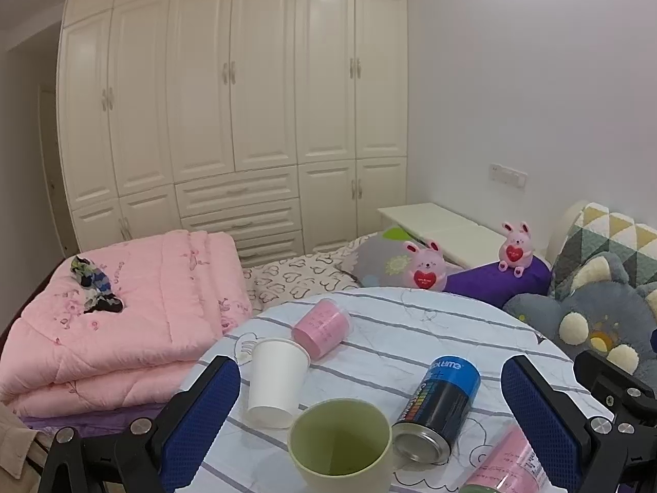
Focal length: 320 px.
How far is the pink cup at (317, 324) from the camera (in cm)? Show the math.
Physical span: about 6.0 cm
Opposite edges: (307, 313), (337, 345)
Span in pixels = sqrt((337 - 307)^2 + (345 - 313)^2) = 44 px
Distance = focal length * physical span / span in pixels = 320 * 6.0 / 44 = 43.6 cm
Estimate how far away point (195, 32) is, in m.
1.25
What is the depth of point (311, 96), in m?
1.74
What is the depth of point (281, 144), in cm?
179.1
